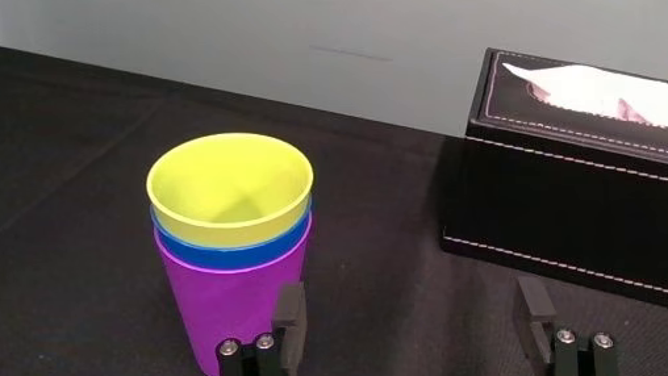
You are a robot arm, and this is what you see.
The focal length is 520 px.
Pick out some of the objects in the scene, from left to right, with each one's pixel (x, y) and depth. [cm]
- blue cup: [208, 258], 19.0 cm
- yellow cup: [233, 188], 24.1 cm

